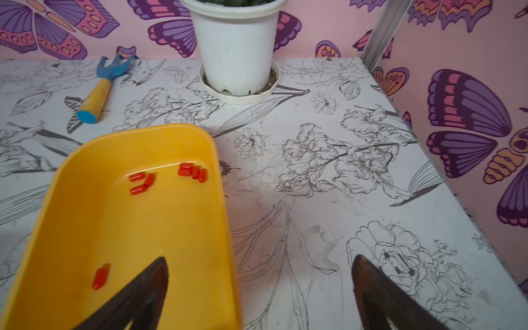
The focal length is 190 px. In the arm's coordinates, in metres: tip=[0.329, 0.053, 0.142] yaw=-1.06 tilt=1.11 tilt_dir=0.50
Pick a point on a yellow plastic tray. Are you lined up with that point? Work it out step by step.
Yellow plastic tray: pixel (171, 223)
Where the gripper would land if it went straight down: (257, 290)
Offset right in the picture ≈ -0.107 m
Offset up in the picture ≈ 0.065 m
Picture right, in the arm's axes = (cos(yaw), sin(yaw)) = (cos(-1.06), sin(-1.06)) = (0.489, -0.872)
Picture up, in the arm's axes = (-sin(yaw), cos(yaw)) = (0.872, 0.489)
Move = offset right * picture right + offset up * picture up = -0.107 * (0.489, -0.872) + 0.065 * (0.872, 0.489) = (0.004, 0.125) m
Target = tip + move = (0.329, 0.053) + (0.004, 0.125) = (0.333, 0.178) m
Distance to move = sqrt(0.004^2 + 0.125^2) = 0.125 m
Lined up (within 0.02 m)? 0.125 >= 0.02, so no
